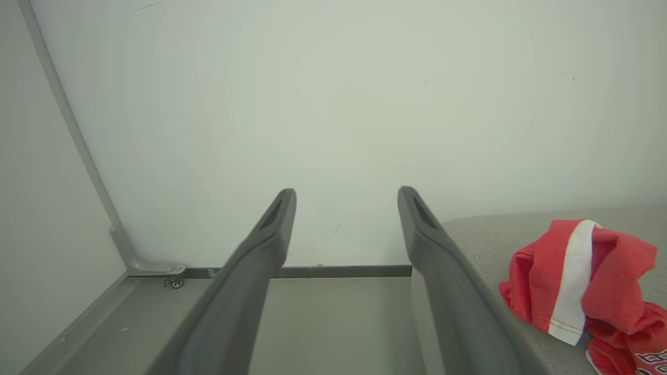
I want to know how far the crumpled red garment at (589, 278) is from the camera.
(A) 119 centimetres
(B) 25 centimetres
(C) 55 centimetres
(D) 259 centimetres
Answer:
(B)
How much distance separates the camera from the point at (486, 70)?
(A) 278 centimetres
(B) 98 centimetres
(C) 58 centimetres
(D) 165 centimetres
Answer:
(C)
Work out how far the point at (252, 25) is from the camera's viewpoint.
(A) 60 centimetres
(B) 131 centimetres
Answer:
(A)
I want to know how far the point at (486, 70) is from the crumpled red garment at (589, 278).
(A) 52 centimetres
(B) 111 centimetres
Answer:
(A)
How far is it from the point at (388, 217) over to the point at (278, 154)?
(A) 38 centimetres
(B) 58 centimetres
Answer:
(A)
